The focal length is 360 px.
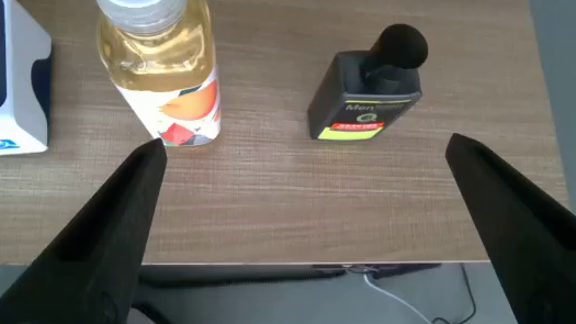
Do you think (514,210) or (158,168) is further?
(158,168)

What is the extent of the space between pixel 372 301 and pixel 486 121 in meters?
0.77

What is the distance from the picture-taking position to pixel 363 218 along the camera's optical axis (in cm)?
31.9

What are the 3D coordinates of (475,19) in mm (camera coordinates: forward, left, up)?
(400, -208, 159)

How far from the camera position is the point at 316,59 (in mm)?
354

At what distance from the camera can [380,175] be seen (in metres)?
0.33

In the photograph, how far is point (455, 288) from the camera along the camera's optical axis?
3.478 feet

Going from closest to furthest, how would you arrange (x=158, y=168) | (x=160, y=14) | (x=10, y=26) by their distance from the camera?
(x=158, y=168) < (x=160, y=14) < (x=10, y=26)

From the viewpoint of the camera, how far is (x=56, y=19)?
0.32m

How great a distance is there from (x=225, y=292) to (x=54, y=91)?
75.9 cm

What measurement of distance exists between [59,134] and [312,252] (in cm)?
24.0

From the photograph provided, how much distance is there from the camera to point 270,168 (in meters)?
0.32

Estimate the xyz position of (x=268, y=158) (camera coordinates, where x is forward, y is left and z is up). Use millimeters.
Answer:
(320, 19, 3)

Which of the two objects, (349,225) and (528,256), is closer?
(528,256)

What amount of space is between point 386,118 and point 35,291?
0.816 ft

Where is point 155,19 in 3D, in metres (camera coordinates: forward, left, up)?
(0.147, 0.056, 0.060)

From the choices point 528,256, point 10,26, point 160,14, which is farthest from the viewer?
point 10,26

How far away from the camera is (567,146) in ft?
4.05

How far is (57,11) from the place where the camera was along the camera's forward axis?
32.6cm

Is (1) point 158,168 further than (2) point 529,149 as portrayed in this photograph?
No

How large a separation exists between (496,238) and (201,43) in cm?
15.1

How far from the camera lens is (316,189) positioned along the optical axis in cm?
31.9

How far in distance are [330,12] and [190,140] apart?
0.20 meters
